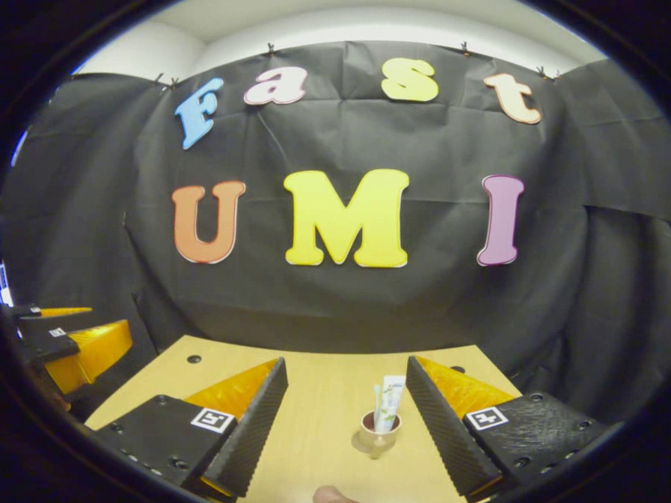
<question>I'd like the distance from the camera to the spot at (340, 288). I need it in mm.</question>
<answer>684</answer>
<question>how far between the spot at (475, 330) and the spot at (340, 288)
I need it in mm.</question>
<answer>473</answer>
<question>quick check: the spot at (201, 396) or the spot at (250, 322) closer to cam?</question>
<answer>spot at (201, 396)</answer>
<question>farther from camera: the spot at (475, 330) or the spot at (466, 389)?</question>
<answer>spot at (475, 330)</answer>
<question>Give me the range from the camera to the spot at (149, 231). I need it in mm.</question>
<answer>787</answer>
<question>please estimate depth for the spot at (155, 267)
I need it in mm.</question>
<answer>800</answer>
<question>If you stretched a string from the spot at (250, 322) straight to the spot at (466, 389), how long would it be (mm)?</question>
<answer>762</answer>
